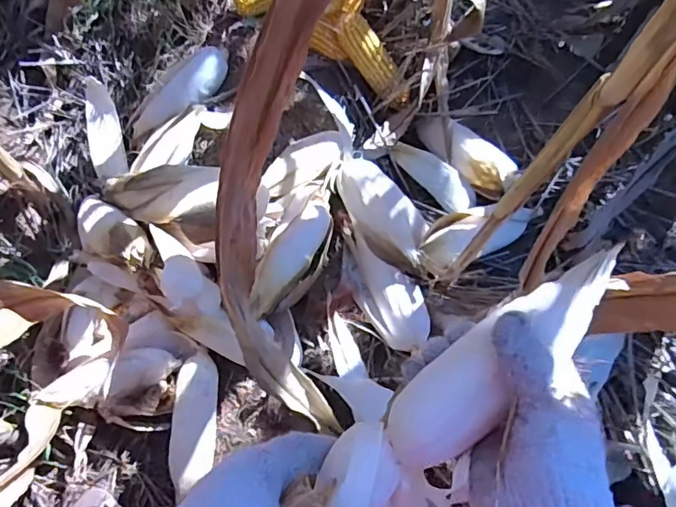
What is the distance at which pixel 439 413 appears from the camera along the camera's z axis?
1.030 feet

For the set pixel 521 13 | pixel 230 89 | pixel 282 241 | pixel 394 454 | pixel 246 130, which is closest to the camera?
pixel 246 130

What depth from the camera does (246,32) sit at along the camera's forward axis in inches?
33.07

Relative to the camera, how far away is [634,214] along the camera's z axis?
0.843m

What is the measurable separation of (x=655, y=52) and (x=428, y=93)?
1.728ft

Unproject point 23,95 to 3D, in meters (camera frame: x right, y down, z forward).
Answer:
(-0.568, -0.285, 0.870)

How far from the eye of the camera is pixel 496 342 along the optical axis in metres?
0.306

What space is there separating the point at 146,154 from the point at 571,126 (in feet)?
1.958

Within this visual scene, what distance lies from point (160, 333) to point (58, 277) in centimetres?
18.2

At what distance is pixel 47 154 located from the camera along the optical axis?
2.733 feet

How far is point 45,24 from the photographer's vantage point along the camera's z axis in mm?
887

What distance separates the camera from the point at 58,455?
2.121 ft

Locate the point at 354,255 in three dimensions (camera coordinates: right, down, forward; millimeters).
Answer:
(23, 4, 768)

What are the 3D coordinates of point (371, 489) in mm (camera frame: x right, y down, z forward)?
(19, 136, 293)

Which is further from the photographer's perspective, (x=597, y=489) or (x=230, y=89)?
(x=230, y=89)

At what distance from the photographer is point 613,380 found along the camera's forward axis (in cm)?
72.1

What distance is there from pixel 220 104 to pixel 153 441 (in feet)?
1.749

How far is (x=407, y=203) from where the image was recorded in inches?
30.69

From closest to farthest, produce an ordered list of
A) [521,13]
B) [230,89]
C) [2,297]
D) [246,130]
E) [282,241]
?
[246,130] < [2,297] < [282,241] < [230,89] < [521,13]

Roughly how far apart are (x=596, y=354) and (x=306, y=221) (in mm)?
433

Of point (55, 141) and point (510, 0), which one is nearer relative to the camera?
point (55, 141)

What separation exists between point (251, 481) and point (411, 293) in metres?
0.461

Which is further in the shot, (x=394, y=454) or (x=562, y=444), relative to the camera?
(x=394, y=454)
